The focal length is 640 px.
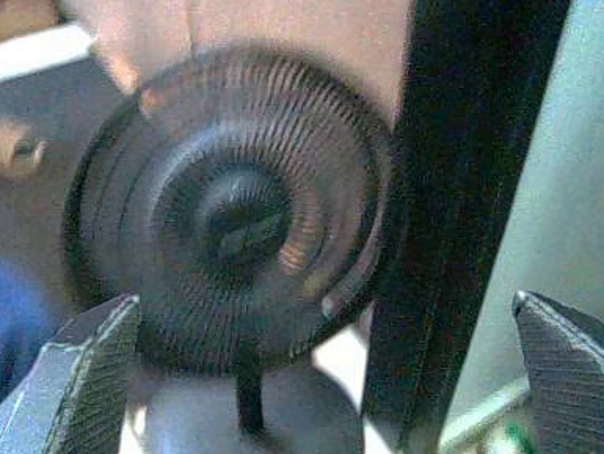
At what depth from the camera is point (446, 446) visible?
881mm

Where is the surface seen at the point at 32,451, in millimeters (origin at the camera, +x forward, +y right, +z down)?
(71, -31, 26)

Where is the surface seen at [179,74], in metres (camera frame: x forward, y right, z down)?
(0.489, -0.095, -0.117)

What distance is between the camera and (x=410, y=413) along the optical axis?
859 millimetres

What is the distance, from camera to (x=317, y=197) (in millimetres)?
573

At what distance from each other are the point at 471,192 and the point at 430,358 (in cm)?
25.5

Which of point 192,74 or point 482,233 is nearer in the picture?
point 192,74

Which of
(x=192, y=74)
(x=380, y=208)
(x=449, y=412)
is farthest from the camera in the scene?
(x=449, y=412)

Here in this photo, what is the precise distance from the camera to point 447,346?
735 mm

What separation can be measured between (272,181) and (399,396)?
17.31 inches

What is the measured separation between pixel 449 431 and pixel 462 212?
1.242ft

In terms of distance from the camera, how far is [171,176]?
515 millimetres

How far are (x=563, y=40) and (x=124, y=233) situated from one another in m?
0.373

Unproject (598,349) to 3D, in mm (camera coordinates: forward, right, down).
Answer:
(90, 40, 17)

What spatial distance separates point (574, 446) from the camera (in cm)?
9.4

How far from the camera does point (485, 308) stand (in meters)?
0.678

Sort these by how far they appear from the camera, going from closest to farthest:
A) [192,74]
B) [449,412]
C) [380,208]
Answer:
[192,74] → [380,208] → [449,412]

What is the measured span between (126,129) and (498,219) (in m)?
0.343

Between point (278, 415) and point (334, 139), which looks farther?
point (278, 415)

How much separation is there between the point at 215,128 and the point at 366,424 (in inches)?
23.92

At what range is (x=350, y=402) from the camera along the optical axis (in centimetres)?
95.9

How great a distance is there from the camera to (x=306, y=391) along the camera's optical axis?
970 millimetres

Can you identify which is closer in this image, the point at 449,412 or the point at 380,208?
the point at 380,208
